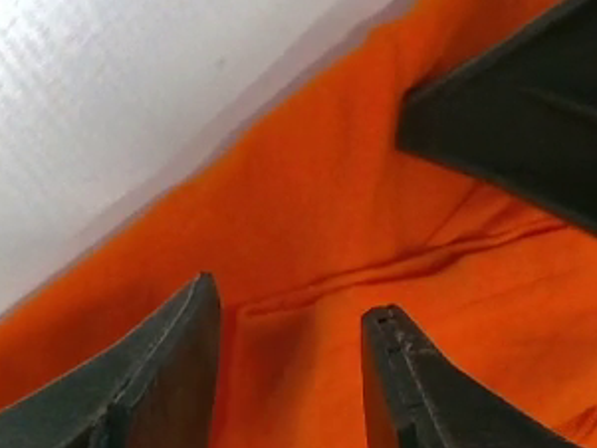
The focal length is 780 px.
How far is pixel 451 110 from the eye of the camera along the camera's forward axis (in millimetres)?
180

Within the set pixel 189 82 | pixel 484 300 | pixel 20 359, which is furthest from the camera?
pixel 484 300

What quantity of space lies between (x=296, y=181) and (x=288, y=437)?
6.0 cm

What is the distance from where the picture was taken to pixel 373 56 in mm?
187

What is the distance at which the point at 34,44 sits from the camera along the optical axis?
6.36 inches

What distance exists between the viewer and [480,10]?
204 millimetres

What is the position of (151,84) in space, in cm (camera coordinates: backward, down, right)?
(-17.6, -3.1, -3.3)

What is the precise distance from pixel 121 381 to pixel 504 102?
108 mm

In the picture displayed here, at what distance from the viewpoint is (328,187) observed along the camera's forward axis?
184mm

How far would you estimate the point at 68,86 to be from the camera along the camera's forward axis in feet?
0.544

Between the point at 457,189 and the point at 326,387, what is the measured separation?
2.61 inches

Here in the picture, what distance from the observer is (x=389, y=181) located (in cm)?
19.5

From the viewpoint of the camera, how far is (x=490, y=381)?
0.711 feet

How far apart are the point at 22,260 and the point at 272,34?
3.14 inches

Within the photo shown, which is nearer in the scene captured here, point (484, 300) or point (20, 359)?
point (20, 359)

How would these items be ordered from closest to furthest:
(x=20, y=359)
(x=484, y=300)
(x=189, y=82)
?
(x=20, y=359)
(x=189, y=82)
(x=484, y=300)

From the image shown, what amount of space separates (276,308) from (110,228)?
0.042 m

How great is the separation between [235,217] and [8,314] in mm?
52

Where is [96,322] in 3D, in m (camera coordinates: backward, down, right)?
(-0.165, 0.021, -0.043)

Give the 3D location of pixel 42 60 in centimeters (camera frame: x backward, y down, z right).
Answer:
(-16.3, -3.4, -5.3)

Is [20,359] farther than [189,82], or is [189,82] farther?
[189,82]

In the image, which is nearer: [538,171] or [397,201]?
[538,171]

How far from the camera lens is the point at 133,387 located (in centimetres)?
9.8
